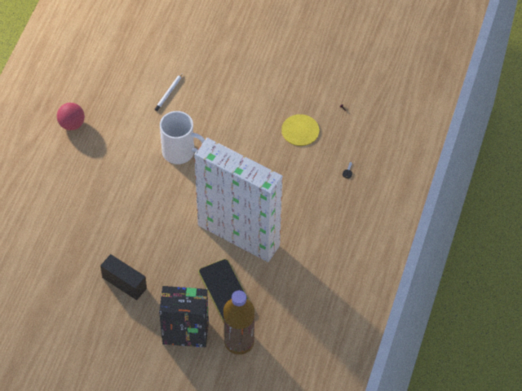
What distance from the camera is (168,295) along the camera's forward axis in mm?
3294

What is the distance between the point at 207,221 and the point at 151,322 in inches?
10.59

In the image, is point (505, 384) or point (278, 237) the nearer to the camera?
point (278, 237)

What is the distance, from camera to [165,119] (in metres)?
3.608

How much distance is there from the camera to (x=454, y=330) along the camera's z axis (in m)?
4.354

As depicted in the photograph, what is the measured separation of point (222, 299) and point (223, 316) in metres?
0.043

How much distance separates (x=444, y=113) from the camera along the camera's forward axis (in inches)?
147.35

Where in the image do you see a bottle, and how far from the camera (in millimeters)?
(239,324), 3271 millimeters

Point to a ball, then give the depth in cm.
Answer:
(70,116), 365.5 cm

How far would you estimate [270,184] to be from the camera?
327.9 centimetres

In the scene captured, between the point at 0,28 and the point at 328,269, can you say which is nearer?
the point at 328,269

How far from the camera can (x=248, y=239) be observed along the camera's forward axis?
3.485m

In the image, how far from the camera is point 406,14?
12.816 feet

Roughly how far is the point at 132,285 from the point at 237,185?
33.6 centimetres

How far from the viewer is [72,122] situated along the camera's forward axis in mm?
3660

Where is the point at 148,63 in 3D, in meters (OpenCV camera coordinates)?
(-0.278, -0.326, 3.817)

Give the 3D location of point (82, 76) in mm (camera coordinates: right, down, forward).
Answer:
(-436, -290, 3792)

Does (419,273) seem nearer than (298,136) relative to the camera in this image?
Yes

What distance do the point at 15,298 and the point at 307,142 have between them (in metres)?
0.784
